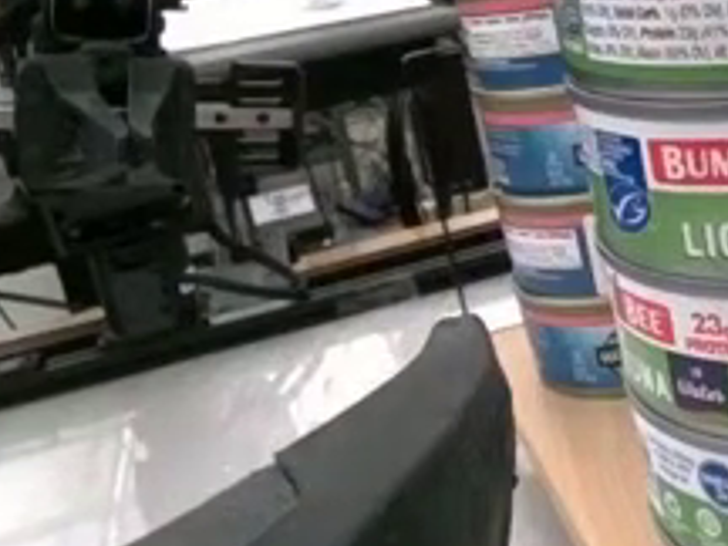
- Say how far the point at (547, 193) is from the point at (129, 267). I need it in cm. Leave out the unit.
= 38.6
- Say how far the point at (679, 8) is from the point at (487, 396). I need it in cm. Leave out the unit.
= 9.8
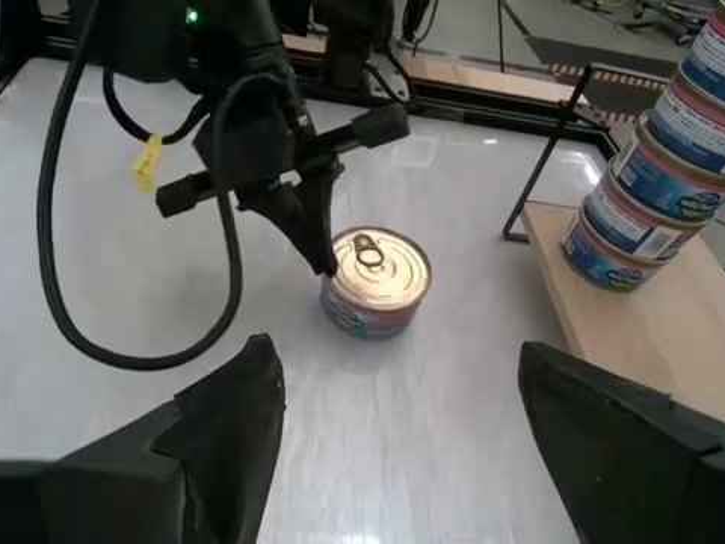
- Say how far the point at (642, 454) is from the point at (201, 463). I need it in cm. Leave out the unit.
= 6.0
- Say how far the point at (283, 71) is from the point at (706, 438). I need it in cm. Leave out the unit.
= 29.5
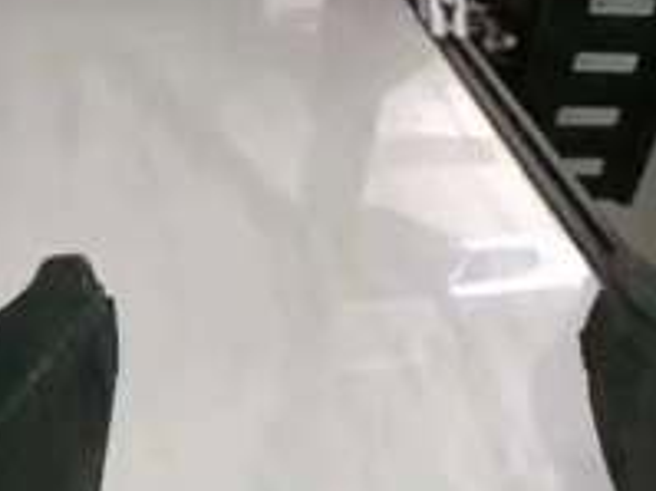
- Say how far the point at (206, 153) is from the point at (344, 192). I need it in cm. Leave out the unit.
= 6.7
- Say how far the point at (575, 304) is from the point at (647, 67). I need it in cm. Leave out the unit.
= 41.8
